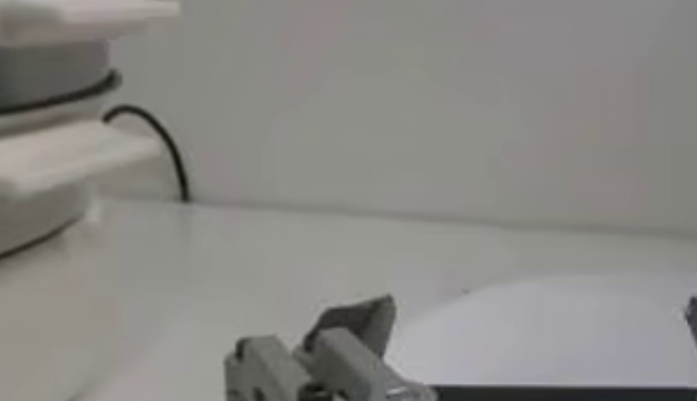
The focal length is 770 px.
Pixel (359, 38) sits 653 mm from the camera.
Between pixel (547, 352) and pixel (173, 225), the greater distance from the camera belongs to pixel (173, 225).
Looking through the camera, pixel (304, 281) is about 551 mm away.
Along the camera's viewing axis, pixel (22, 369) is 361 mm out.
